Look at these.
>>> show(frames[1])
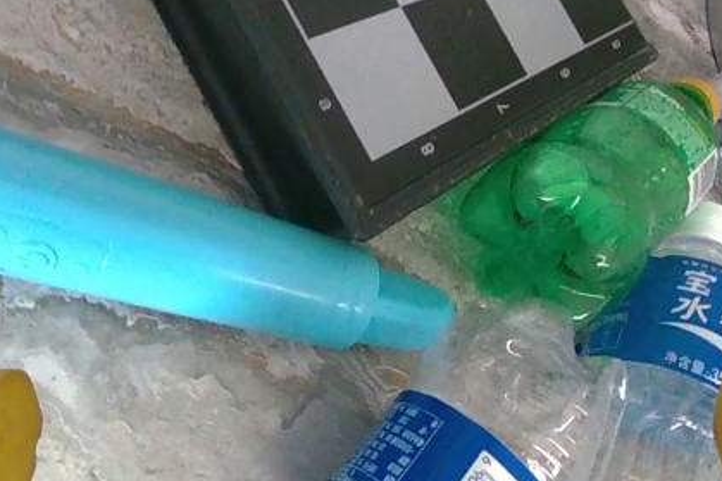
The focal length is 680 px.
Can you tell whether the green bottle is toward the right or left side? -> right
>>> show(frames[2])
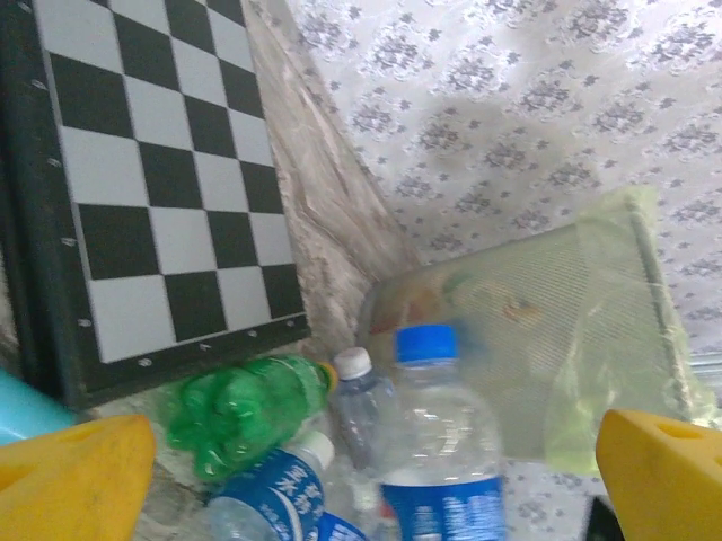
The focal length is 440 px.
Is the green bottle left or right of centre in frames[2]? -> left
